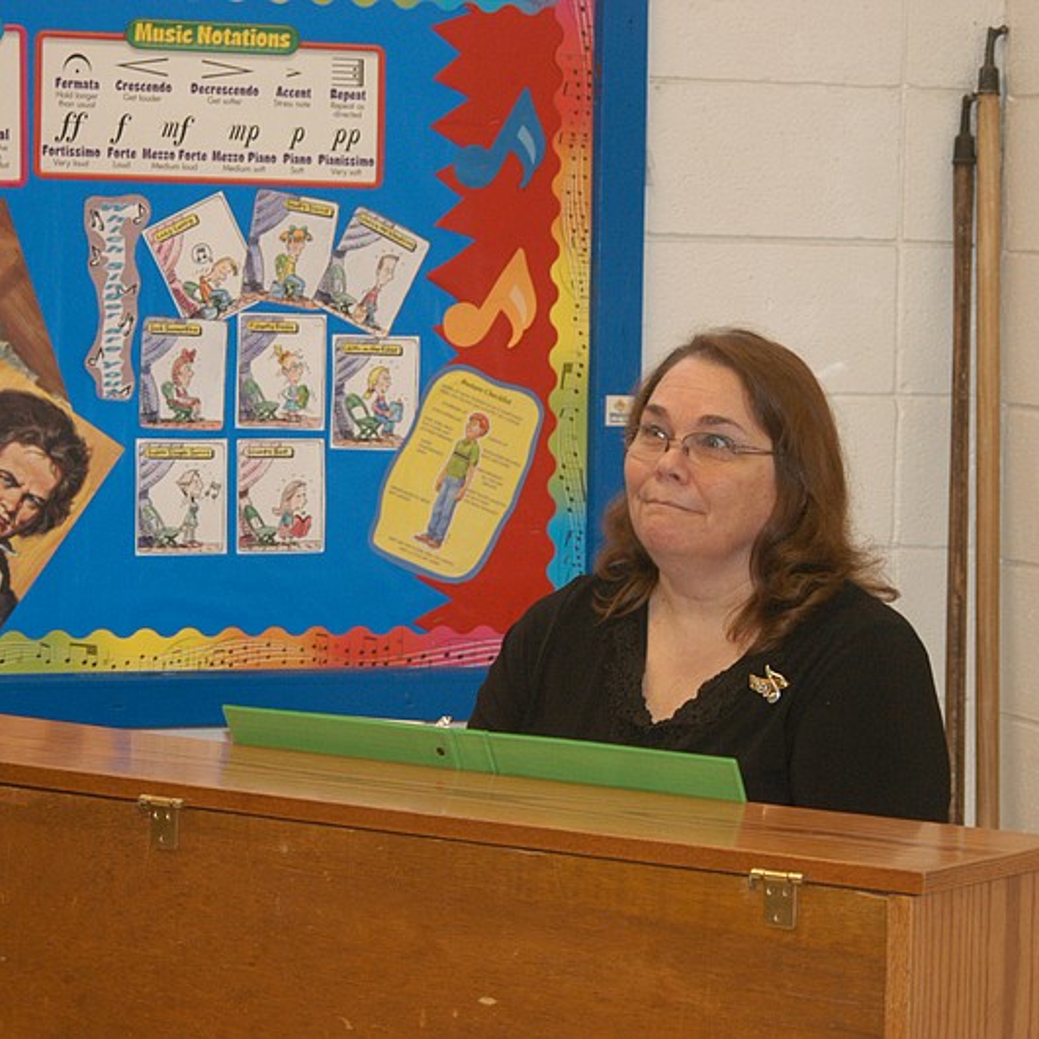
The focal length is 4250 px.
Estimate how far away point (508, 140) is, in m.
6.082
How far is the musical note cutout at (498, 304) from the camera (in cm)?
610.9
